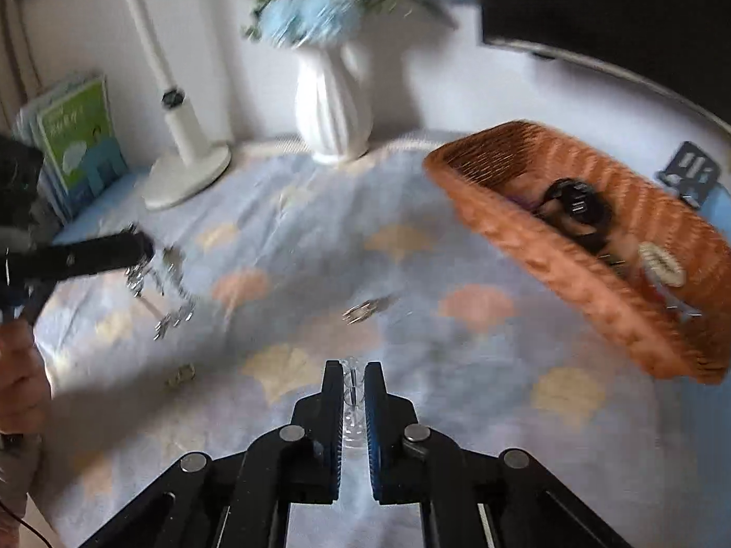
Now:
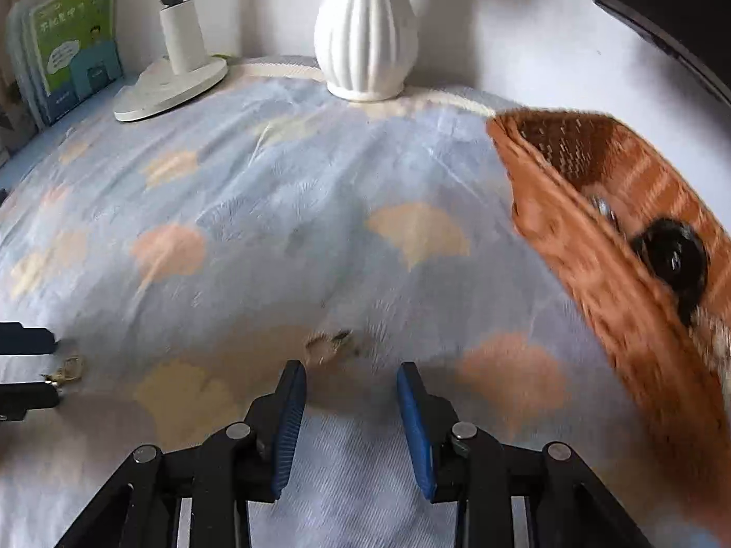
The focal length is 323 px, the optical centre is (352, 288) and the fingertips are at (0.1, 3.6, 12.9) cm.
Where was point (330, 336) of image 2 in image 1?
[359, 306]
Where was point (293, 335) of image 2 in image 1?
[337, 314]
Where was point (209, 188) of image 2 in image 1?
[255, 245]
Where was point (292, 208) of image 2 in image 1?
[316, 246]
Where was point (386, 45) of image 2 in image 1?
[349, 115]
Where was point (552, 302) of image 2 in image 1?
[494, 260]
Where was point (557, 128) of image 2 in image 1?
[478, 146]
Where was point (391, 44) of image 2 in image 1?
[352, 114]
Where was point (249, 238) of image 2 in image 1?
[294, 269]
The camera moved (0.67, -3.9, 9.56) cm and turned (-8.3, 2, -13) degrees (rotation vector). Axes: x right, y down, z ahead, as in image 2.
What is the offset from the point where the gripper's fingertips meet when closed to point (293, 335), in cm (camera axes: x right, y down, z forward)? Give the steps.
Same point in image 1: (337, 314)
Lens distortion: small
Corrected for the turn = (337, 314) rotated by (8.3, -2, 13) degrees = (326, 262)
Disparity in y = 262 − 335 = -73 px
Pixels from centre = 262 − 288 = -26 px
Depth = (focal length × move down − pixels from centre × move ahead) / disparity = (323 × (-3.9) − (-26) × 9.56) / (-73) = (-1259.7 − (-248.56)) / (-73) = -1011.14 / (-73) = 13.9 cm
Right of the camera = (x − centre x) × depth / focal length = (293 − 352) × 13.9 / 323 = -2.5 cm
Down from the camera = (y − centre y) × depth / focal length = (335 − 288) × 13.9 / 323 = 2.0 cm
From the fingertips = (right, down, depth) − fingertips = (-2.5, 2.0, 13.9) − (0.1, 3.6, 12.9) = (-2.6, -1.6, 1.0) cm
Between the fingers? maybe
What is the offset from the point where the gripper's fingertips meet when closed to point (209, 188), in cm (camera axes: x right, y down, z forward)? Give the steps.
Same point in image 1: (255, 245)
Lens distortion: too large to triangulate
Depth by eye ≈ 19.3 cm
Right of the camera ≈ -9.5 cm
Down from the camera ≈ -6.6 cm
From the fingertips = (right, down, depth) − fingertips = (-9.5, -6.6, 19.3) − (0.1, 3.6, 12.9) = (-9.6, -10.2, 6.4) cm
Between the fingers? no
